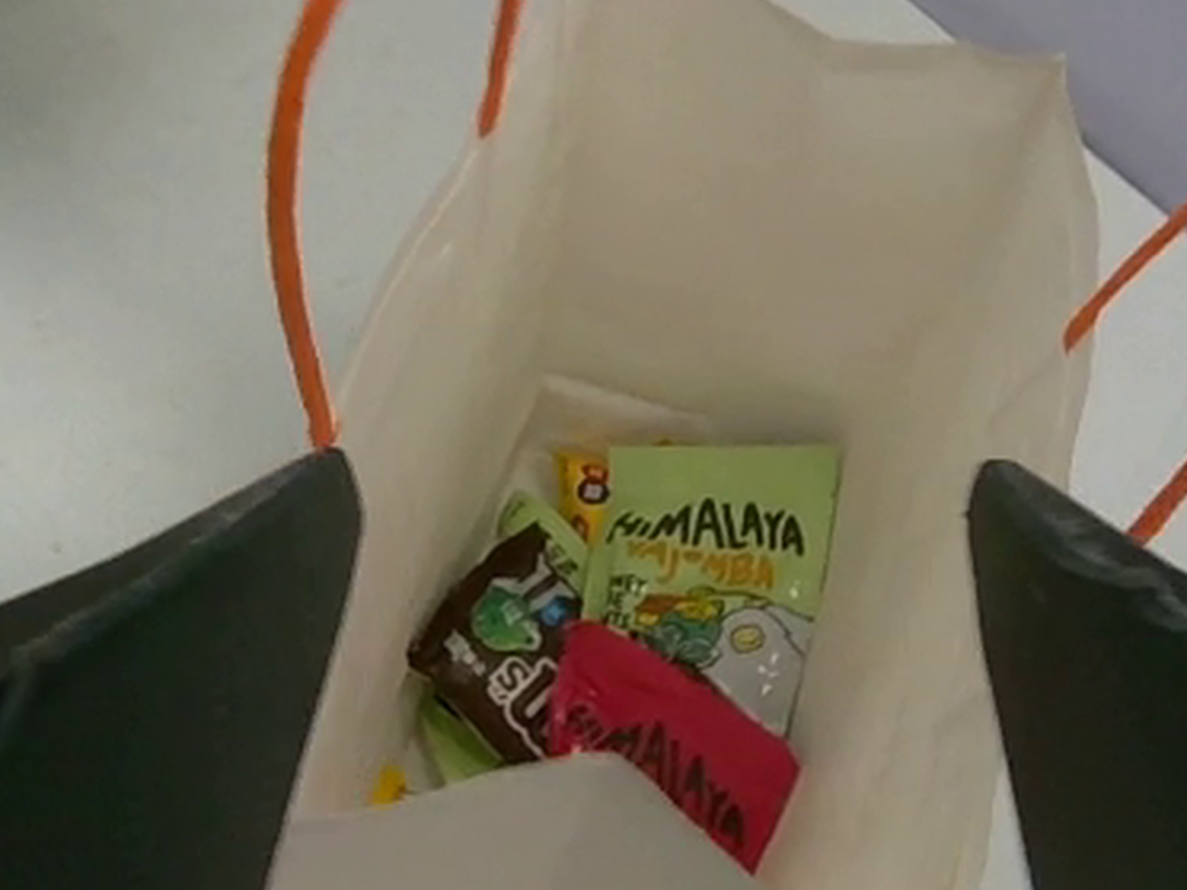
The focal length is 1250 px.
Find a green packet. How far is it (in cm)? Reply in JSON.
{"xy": [706, 563], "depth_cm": 42.5}
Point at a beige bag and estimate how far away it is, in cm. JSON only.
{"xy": [735, 218], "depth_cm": 34.7}
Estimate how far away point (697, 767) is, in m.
0.38
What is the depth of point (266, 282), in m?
0.52
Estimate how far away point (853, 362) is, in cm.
39.2
